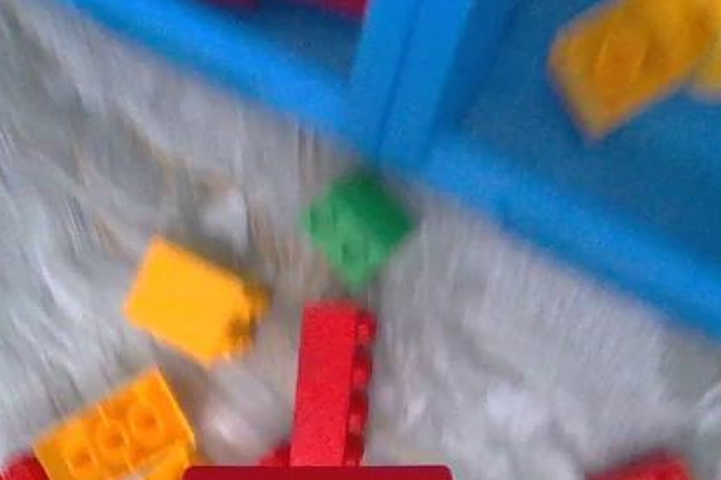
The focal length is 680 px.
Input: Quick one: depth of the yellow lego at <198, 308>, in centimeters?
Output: I'd say 24.3 cm.
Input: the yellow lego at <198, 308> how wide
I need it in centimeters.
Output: Close to 3.2 cm.
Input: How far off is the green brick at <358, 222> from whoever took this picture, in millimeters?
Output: About 233 mm.
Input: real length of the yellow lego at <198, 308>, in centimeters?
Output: around 4.8 cm
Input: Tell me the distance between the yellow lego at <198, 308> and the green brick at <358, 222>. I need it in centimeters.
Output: Close to 6.4 cm.
